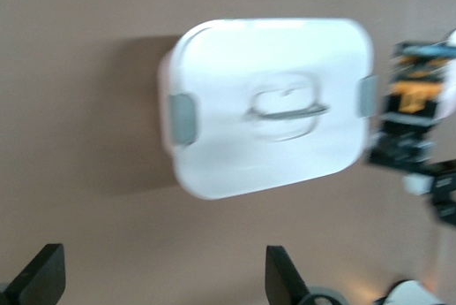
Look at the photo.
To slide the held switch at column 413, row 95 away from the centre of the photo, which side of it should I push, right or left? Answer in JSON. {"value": "left"}
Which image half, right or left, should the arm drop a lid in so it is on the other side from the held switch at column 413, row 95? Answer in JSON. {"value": "left"}
